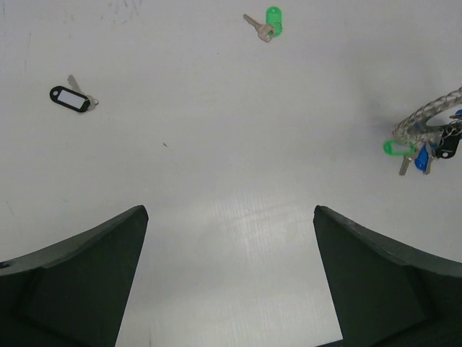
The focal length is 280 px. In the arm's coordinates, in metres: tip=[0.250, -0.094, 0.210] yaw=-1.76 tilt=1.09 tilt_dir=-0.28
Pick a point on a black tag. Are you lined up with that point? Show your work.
Black tag: pixel (61, 95)
Spot straight below the gripper: (203, 224)
Error right in the picture ≈ -0.174 m
Error up in the picture ≈ 0.150 m
Picture right, in the arm's axes = (cos(yaw), sin(yaw)) = (cos(-1.76), sin(-1.76)) = (-0.188, -0.982)
Picture up, in the arm's axes = (-sin(yaw), cos(yaw)) = (0.982, -0.188)
Move = error right × picture right + error up × picture up = -0.174 × (-0.188, -0.982) + 0.150 × (0.982, -0.188) = (0.180, 0.143) m
New position = tip + move = (0.250, -0.094) + (0.180, 0.143) = (0.430, 0.049) m
Length of the move = √(0.180² + 0.143²) = 0.230 m
Lined up (within 0.02 m)? 0.230 ≥ 0.02, so no
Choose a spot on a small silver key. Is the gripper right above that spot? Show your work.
Small silver key: pixel (267, 32)
Spot straight below the gripper: (203, 224)
Error right in the picture ≈ 0.084 m
Error up in the picture ≈ 0.272 m
Picture right, in the arm's axes = (cos(yaw), sin(yaw)) = (cos(-1.76), sin(-1.76)) = (-0.188, -0.982)
Picture up, in the arm's axes = (-sin(yaw), cos(yaw)) = (0.982, -0.188)
Move = error right × picture right + error up × picture up = 0.084 × (-0.188, -0.982) + 0.272 × (0.982, -0.188) = (0.251, -0.134) m
New position = tip + move = (0.250, -0.094) + (0.251, -0.134) = (0.501, -0.228) m
Length of the move = √(0.251² + (-0.134)²) = 0.285 m
Lined up (within 0.02 m)? 0.285 ≥ 0.02, so no
